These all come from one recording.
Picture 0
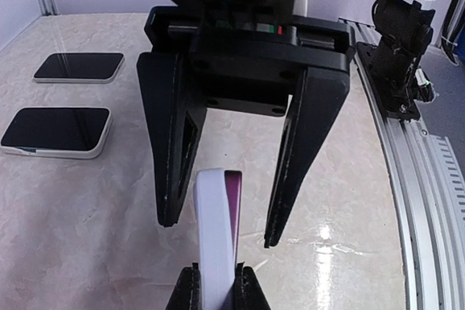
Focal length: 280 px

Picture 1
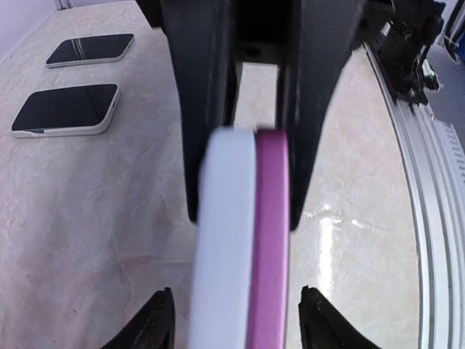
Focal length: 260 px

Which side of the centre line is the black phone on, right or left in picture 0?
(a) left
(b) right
(a)
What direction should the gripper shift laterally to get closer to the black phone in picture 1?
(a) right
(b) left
(b)
